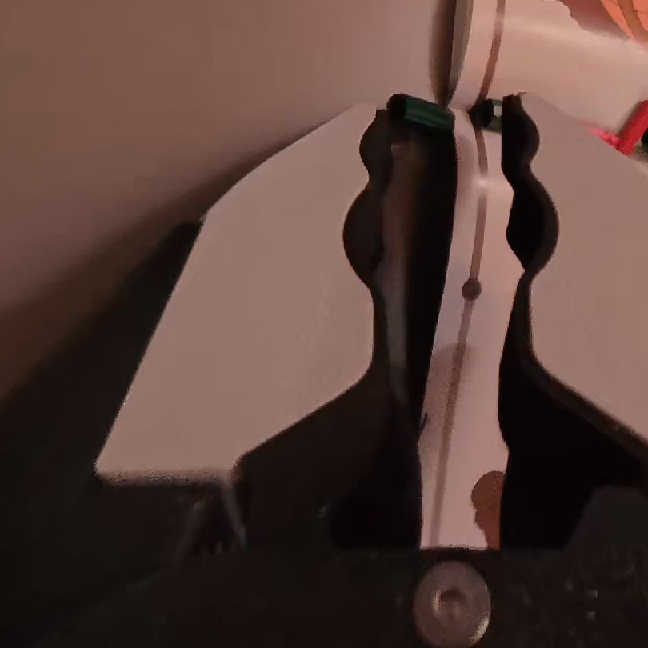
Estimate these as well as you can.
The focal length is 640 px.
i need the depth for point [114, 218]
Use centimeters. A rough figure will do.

It's 13 centimeters away.

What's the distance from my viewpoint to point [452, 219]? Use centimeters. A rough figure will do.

15 centimeters from the camera.

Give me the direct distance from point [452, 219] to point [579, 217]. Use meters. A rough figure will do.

Just about 0.06 meters.

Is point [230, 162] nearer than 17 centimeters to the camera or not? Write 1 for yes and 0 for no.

1

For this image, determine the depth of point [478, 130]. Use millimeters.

The depth is 147 millimeters.

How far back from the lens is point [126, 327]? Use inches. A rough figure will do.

Roughly 3 inches.

